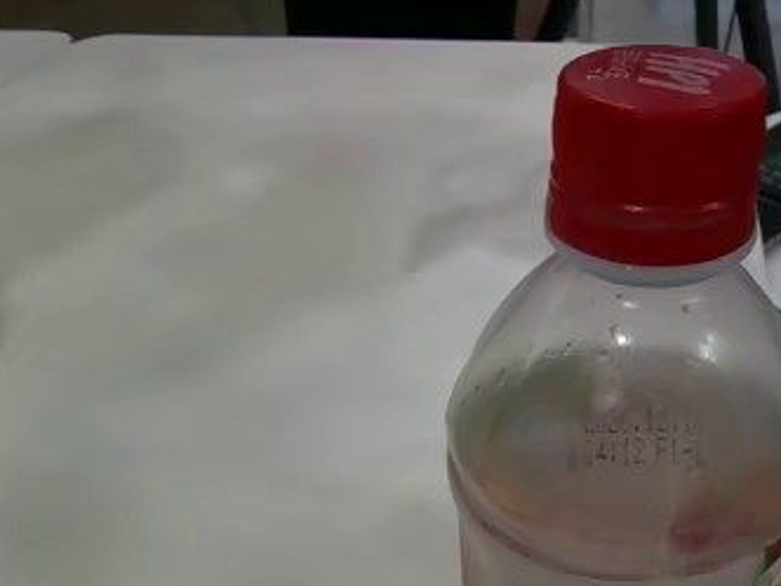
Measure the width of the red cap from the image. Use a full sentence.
The true width of the red cap is 2.9 centimeters.
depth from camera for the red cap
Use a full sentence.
The camera sees the red cap at a depth of 12.3 centimeters.
